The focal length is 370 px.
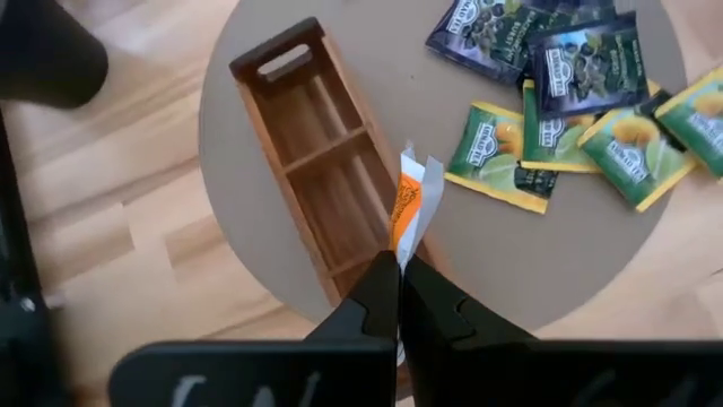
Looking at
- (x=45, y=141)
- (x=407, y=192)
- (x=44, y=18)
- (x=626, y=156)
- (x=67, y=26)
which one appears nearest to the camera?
(x=407, y=192)

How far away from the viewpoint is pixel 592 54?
0.254 meters

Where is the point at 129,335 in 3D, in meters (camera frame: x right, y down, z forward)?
(-0.202, 0.110, 0.311)

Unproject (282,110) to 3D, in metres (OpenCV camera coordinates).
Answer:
(-0.066, -0.079, 0.298)

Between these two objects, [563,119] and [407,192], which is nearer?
[407,192]

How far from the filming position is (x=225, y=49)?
326 millimetres

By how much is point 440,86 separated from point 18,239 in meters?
0.400

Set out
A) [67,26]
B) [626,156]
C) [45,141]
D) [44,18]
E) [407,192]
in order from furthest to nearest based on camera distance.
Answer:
[45,141]
[67,26]
[44,18]
[626,156]
[407,192]

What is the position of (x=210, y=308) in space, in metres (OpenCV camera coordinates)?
(-0.127, 0.084, 0.300)

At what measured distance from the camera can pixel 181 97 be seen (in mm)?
329

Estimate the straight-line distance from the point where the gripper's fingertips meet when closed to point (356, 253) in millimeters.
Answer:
167

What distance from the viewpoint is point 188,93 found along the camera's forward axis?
0.328m

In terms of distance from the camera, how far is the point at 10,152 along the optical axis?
0.357 metres

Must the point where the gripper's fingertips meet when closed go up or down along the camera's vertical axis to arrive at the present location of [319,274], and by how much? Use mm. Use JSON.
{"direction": "down", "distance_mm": 25}

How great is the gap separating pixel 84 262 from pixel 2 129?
6.62 inches

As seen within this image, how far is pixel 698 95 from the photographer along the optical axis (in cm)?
25.0

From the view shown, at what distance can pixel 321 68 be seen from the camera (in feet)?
0.949

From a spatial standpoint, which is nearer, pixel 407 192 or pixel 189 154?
pixel 407 192

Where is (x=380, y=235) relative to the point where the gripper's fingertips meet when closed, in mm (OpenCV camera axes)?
(2, 3, 165)

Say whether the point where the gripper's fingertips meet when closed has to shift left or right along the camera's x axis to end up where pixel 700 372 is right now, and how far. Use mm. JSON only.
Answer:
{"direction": "right", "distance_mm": 22}

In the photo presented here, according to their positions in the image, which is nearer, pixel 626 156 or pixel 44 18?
pixel 626 156

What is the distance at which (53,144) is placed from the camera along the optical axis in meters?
0.350

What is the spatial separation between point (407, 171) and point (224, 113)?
258 mm

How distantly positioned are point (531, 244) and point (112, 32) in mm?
425

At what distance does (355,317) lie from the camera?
66 millimetres

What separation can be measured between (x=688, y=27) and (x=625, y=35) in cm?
5.2

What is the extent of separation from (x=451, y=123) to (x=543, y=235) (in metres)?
0.107
